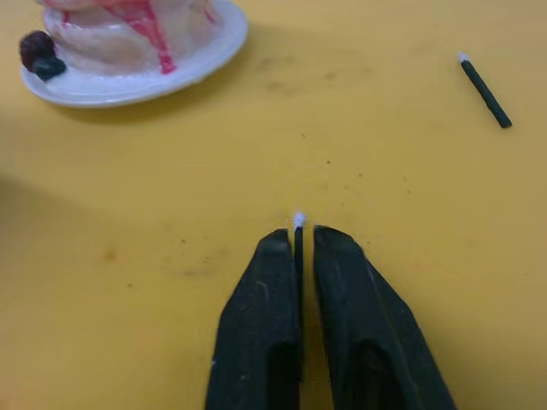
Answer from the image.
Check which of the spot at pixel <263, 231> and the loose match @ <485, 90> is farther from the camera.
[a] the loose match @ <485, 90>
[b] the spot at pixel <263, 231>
[a] the loose match @ <485, 90>
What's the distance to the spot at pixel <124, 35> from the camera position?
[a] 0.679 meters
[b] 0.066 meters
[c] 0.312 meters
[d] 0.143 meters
[d] 0.143 meters
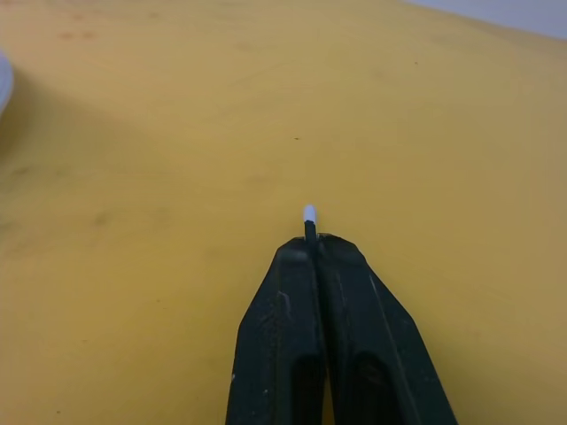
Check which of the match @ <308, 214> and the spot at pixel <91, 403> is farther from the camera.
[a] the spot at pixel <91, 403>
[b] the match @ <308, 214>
[b] the match @ <308, 214>
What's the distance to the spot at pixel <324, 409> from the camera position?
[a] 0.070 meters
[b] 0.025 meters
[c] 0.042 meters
[a] 0.070 meters
